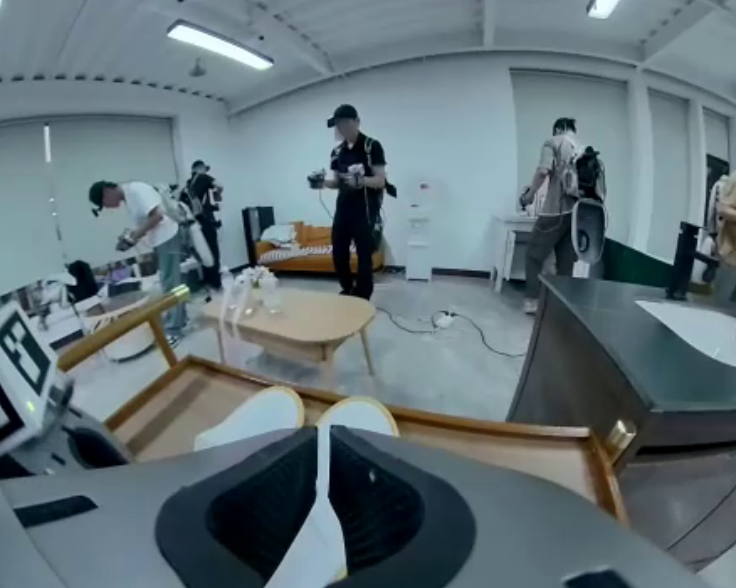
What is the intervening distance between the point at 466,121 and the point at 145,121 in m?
3.958

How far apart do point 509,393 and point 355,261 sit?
2079mm

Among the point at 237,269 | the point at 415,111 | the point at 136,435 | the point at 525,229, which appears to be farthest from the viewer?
the point at 237,269

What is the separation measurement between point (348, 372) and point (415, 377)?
1.265 feet

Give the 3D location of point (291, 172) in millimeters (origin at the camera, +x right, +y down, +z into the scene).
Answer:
(-1044, -1762, 3351)

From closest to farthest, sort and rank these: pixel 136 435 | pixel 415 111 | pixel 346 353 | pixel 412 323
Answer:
pixel 136 435 → pixel 346 353 → pixel 412 323 → pixel 415 111

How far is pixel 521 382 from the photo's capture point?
0.669 meters

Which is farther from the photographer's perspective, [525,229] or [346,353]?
[525,229]

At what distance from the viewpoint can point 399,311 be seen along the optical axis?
7.317 feet

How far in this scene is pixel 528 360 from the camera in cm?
63.6

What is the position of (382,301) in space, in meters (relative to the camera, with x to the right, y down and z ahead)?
(0.140, 0.073, 2.468)

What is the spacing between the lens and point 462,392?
1274 millimetres

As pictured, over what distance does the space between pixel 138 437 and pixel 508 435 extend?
48.7 cm

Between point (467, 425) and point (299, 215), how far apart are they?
3704 mm

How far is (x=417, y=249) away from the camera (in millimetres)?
2920

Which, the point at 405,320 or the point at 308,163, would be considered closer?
the point at 405,320

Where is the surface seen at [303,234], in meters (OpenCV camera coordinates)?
(-0.898, -0.856, 3.485)

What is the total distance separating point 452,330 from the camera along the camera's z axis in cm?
189.9

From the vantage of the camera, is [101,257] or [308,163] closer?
[101,257]

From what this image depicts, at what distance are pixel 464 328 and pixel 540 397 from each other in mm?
1423

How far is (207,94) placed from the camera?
2.727m

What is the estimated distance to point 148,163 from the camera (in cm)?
240.2

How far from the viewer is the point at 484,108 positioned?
2.401 meters
